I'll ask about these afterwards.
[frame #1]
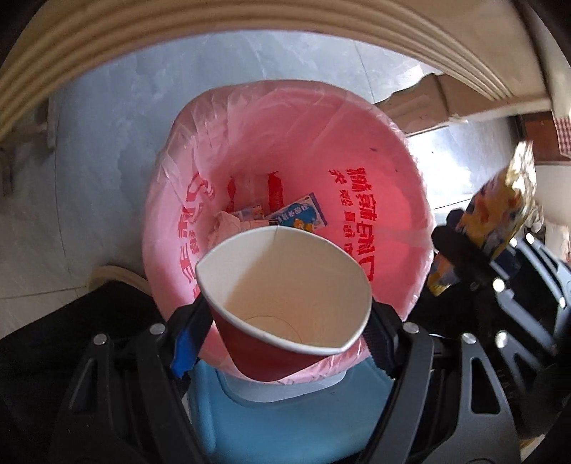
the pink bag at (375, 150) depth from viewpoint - 20.0 centimeters
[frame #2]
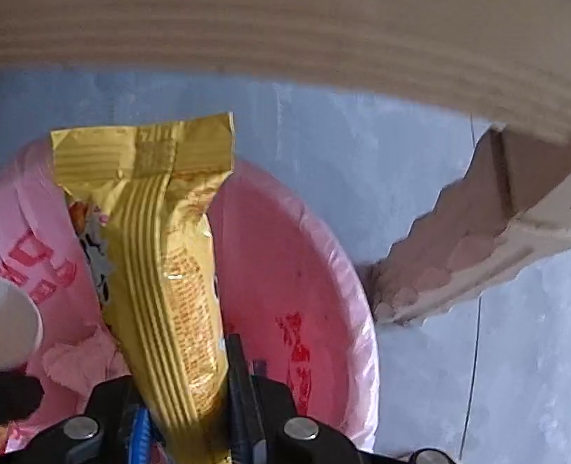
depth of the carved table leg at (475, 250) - 26.6 centimeters
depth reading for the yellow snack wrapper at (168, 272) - 7.5 centimeters
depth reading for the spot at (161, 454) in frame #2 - 9.1 centimeters
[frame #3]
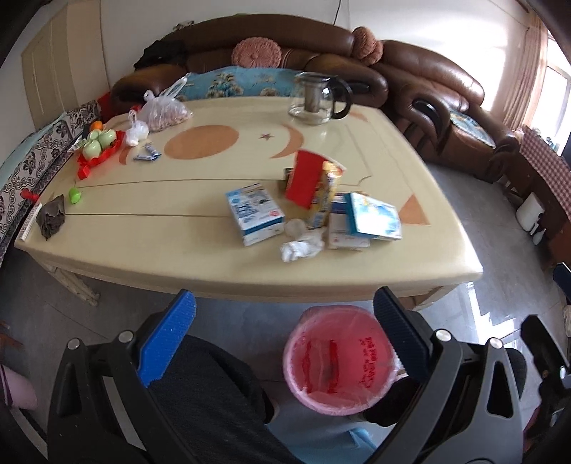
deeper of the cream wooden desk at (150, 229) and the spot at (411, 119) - The spot at (411, 119)
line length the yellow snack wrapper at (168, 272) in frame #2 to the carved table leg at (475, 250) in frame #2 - 24.2 centimeters
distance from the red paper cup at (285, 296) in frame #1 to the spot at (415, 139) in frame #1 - 63.7 centimeters
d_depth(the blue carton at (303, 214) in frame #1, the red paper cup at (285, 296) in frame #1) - 23.8 centimeters
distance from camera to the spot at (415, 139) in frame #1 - 52.9 centimeters
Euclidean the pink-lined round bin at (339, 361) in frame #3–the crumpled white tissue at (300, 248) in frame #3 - 52.4 centimeters
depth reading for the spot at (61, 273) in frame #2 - 28.1 centimeters
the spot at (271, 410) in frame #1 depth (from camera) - 22.6 centimeters
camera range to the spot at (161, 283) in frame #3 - 29.7 centimeters
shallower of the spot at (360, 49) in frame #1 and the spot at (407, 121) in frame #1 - The spot at (407, 121) in frame #1
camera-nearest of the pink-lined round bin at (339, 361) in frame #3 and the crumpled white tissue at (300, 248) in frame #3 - The crumpled white tissue
